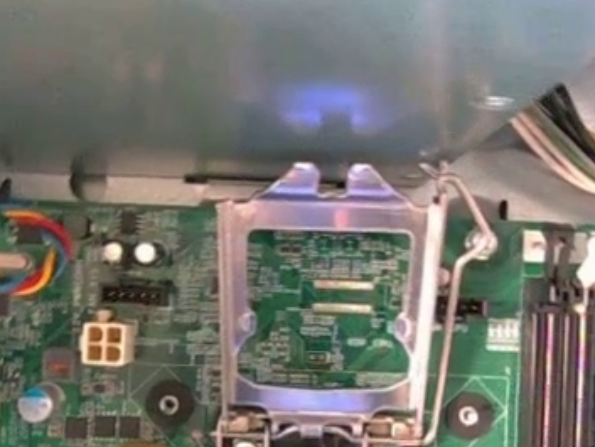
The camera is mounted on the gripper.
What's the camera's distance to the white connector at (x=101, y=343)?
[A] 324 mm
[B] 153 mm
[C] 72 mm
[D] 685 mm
B
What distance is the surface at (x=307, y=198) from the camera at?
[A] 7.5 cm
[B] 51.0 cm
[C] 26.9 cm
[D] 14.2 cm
D
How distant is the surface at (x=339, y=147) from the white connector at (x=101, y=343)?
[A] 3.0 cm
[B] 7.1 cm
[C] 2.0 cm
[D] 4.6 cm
B
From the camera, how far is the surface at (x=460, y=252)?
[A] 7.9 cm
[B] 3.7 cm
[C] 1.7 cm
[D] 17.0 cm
D
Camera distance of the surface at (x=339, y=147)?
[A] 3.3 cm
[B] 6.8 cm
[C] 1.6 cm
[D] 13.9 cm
D
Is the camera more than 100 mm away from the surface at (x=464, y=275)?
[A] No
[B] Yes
B
